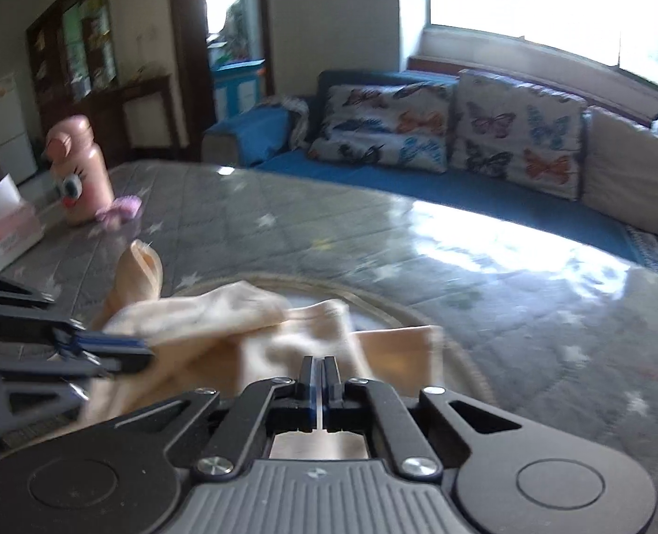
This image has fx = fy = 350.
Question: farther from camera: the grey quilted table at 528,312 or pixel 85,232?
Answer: Pixel 85,232

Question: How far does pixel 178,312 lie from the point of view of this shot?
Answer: About 0.237 metres

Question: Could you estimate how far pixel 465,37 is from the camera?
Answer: About 1.778 metres

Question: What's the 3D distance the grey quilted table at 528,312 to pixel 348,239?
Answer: About 0.188 metres

